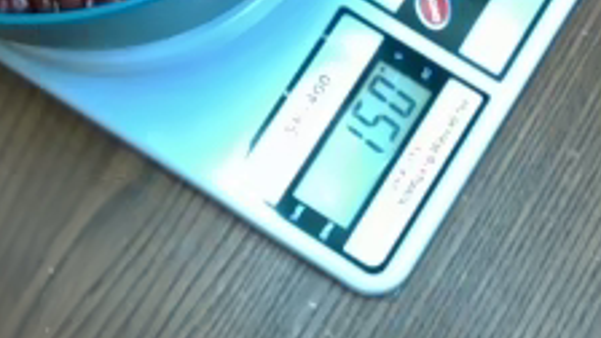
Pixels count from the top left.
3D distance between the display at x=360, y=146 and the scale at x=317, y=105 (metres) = 0.019
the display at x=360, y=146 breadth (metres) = 0.021
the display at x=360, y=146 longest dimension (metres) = 0.051
